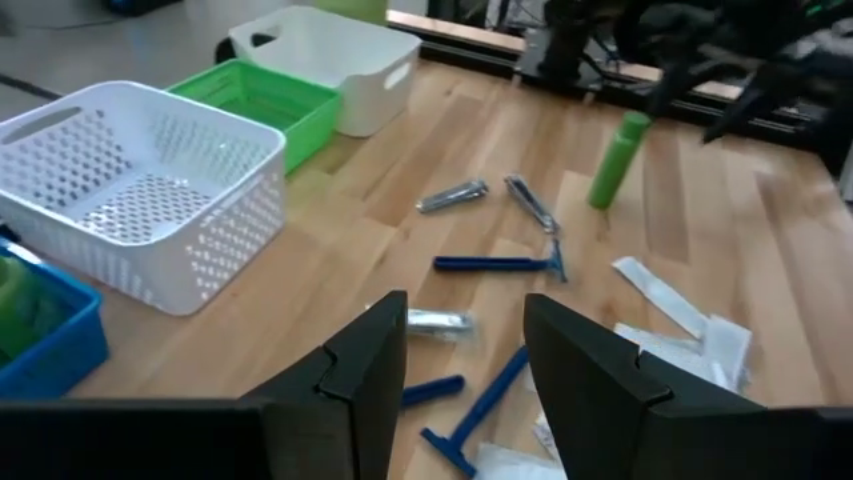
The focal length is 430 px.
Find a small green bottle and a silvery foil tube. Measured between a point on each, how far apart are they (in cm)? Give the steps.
Small green bottle: pixel (627, 140), depth ≈ 40.1 cm
Silvery foil tube: pixel (467, 192), depth ≈ 43.3 cm
Offset in the image plane ≈ 15.3 cm
Depth offset = 43.3 − 40.1 = 3.2 cm
Distance = √(offset in the image plane² + depth offset²) = √(15.3² + 3.2²) = 15.6 cm
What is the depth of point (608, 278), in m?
0.38
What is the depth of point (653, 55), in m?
0.45
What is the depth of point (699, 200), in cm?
47.4
